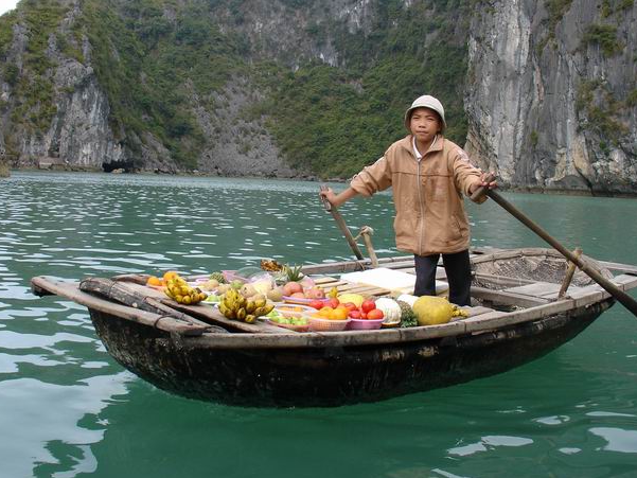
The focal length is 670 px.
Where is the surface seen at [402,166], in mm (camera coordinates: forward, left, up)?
(5727, -717, 618)

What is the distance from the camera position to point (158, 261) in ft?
36.2

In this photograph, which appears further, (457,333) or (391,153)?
(391,153)

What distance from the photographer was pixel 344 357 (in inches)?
169

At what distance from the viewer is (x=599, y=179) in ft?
177

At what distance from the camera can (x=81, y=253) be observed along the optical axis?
37.5ft

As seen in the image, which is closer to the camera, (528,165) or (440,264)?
(440,264)

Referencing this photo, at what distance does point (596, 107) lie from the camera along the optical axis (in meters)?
53.7

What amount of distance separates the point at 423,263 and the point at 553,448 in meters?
1.94

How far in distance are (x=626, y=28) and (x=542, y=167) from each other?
13297mm

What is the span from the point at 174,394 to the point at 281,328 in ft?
3.09

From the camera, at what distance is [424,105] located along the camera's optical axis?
214 inches

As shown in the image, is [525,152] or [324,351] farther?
[525,152]

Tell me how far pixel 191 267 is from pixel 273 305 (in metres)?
6.05

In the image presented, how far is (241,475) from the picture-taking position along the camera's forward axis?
3.83 meters

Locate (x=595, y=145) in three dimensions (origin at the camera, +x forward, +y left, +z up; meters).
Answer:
(53.26, -22.04, 7.44)

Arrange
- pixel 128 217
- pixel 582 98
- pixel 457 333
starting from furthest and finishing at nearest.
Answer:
pixel 582 98 > pixel 128 217 > pixel 457 333

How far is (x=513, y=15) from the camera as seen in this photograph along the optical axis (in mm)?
64917

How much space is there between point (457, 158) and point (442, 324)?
1.48 meters

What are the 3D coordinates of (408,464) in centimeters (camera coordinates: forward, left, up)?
(407, -54, -136)

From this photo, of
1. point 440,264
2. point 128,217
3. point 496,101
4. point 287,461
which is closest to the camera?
point 287,461

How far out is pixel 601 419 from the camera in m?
5.00

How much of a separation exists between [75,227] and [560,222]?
17.0m
